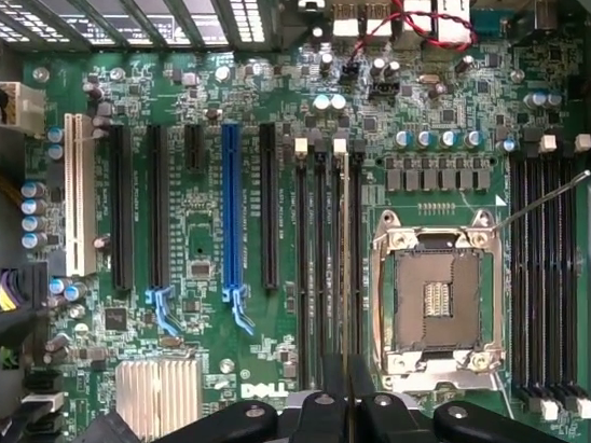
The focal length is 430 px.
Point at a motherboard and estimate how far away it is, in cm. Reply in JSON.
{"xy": [243, 218], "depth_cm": 24.1}
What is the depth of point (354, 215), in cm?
24.0
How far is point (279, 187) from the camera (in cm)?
24.2
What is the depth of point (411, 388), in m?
0.23
